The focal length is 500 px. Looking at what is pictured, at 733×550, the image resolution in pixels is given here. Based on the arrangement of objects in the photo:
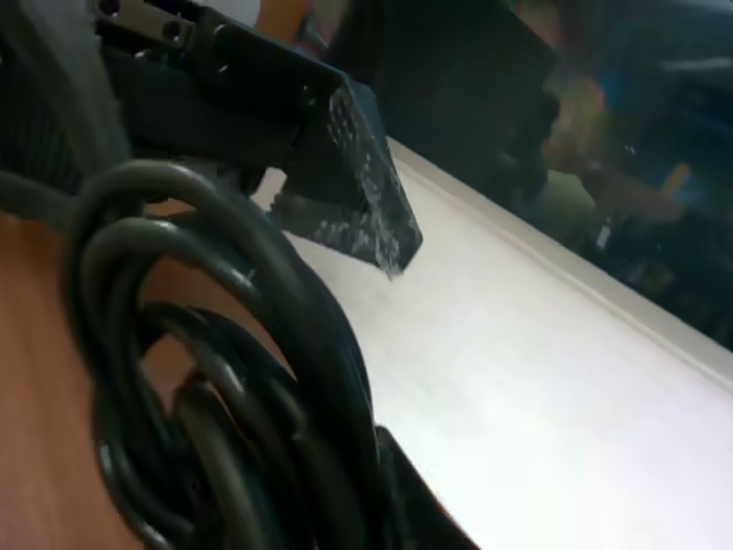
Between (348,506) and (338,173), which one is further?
(338,173)

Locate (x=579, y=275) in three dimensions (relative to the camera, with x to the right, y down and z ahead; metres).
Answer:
(0.264, 0.001, 0.633)

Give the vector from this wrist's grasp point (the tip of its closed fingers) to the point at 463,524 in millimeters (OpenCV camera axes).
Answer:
(141, 315, 607)

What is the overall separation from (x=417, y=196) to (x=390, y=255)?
0.648m

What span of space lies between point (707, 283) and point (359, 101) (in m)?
0.695

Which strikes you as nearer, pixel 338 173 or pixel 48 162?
pixel 48 162

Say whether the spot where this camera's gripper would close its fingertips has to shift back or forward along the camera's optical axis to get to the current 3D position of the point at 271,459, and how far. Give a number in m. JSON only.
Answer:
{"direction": "back", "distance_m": 0.017}

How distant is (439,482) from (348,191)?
0.658 metres

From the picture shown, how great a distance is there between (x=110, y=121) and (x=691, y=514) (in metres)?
0.650

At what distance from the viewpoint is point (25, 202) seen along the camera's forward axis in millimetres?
111

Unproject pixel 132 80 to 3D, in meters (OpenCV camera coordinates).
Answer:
(-0.074, -0.061, 0.151)

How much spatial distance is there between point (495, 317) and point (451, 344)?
0.081 meters

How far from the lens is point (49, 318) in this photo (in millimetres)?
656

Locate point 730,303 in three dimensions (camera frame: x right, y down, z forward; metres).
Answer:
(0.449, 0.035, 0.637)

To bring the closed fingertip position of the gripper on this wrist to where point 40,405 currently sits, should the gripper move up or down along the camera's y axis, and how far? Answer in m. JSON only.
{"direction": "down", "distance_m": 0.113}

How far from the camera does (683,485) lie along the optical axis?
0.542 metres

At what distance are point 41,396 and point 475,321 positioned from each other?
21.94 inches

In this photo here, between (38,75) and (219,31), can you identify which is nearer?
(38,75)

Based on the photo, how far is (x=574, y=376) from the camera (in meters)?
0.621

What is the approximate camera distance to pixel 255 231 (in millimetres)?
79

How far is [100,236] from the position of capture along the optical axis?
8.8cm

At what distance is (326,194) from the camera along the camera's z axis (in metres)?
0.183

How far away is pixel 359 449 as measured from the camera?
7.6 centimetres

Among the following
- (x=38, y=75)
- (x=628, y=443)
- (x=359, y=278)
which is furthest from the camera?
(x=359, y=278)

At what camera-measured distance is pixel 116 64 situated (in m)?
0.148

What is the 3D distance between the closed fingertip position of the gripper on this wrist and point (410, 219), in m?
0.086

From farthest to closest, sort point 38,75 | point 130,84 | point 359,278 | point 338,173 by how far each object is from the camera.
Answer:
point 359,278
point 338,173
point 130,84
point 38,75
